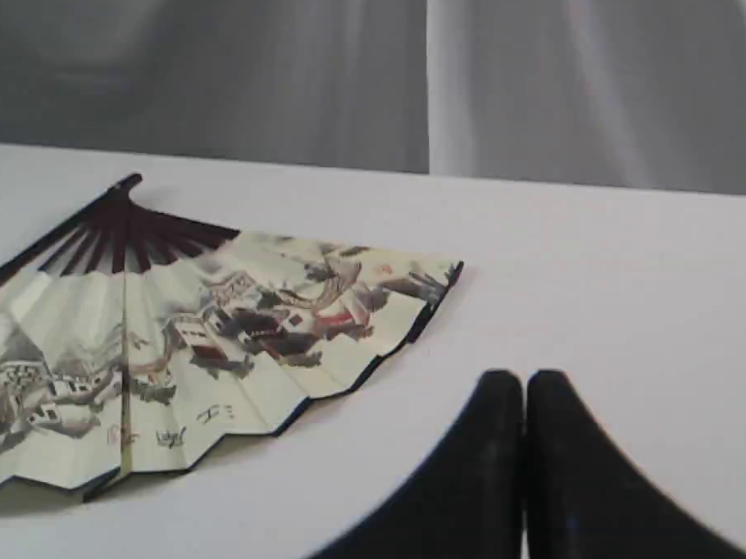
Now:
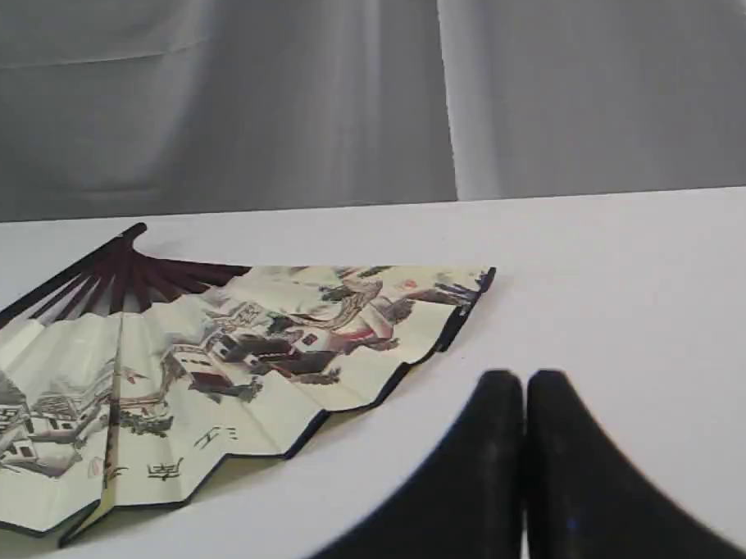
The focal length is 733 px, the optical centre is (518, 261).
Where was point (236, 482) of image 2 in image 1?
[231, 454]
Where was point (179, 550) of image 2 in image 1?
[187, 513]
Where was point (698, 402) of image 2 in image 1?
[620, 415]
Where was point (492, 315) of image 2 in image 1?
[457, 308]
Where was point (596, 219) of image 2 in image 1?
[559, 212]
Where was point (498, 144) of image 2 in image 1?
[477, 103]
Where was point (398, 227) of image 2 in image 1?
[377, 199]
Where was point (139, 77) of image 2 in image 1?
out of view
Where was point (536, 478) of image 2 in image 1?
on the gripper
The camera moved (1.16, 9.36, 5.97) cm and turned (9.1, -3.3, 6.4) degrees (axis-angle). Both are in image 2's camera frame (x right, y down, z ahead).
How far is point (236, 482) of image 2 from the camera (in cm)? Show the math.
Match in image 1: (231, 454)
Lens distortion: small
Corrected for the turn = (231, 454) rotated by (-9.1, 3.3, -6.4) degrees = (294, 610)
Shift in y = 610 - 482 = 128 px
Pixels from centre = 610 - 261 = 349 px
Depth = (focal length * move down - pixels from centre * move ahead) / shift = (733 * 9.36 - 349 * 5.97) / 128 = (6860.88 - 2083.53) / 128 = 4777.35 / 128 = 37.3 cm
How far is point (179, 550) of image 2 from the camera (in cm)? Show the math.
Match in image 1: (187, 513)
Lens distortion: small
Corrected for the turn = (187, 513) rotated by (-9.1, 3.3, -6.4) degrees = (252, 680)
Shift in y = 680 - 550 = 130 px
Pixels from centre = 680 - 261 = 419 px
Depth = (focal length * move down - pixels from centre * move ahead) / shift = (733 * 9.36 - 419 * 5.97) / 130 = (6860.88 - 2501.43) / 130 = 4359.45 / 130 = 33.5 cm
